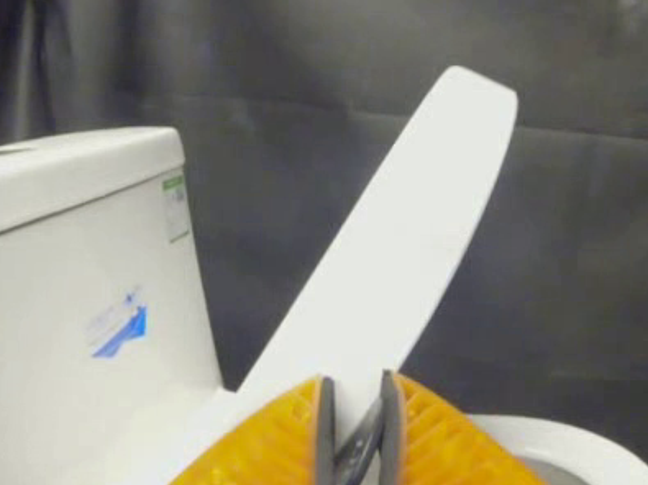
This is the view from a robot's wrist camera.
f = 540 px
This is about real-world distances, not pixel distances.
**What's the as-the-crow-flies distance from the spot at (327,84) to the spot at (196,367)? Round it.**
0.50 meters.

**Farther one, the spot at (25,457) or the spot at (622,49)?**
The spot at (622,49).

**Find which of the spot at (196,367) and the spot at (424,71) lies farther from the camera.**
The spot at (424,71).

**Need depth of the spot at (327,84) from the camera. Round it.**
0.78 meters.

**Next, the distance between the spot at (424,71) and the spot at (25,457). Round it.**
0.71 meters.

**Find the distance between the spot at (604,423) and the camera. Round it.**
0.76 meters.

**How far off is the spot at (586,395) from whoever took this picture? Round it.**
0.75 meters.

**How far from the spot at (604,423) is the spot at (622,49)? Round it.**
0.67 meters.

